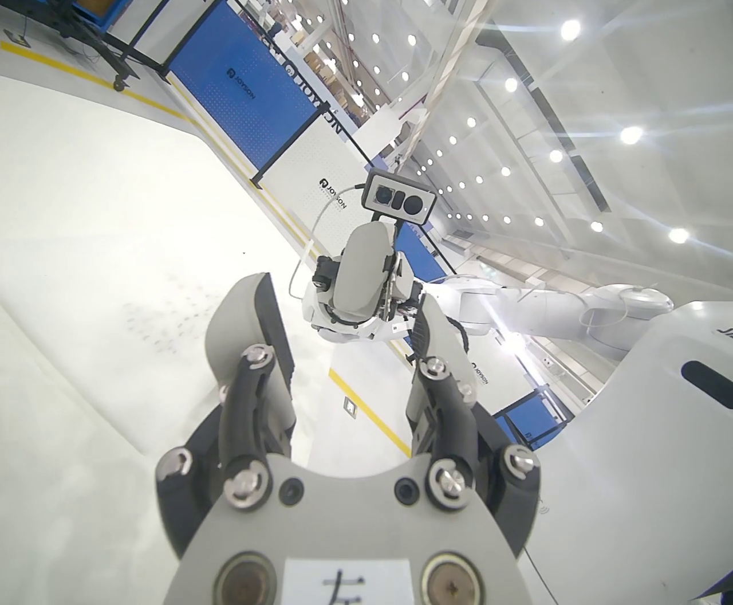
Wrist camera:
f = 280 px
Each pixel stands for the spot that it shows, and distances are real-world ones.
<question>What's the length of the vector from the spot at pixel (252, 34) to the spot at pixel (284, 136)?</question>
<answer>98 centimeters.</answer>
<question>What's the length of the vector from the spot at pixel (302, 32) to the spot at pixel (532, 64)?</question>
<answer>394 centimeters.</answer>
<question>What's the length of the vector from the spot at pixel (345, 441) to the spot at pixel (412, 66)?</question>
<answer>622 centimeters.</answer>
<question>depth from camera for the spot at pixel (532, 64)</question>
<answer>346 centimeters.</answer>
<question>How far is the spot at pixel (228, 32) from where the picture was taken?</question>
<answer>252 centimeters.</answer>
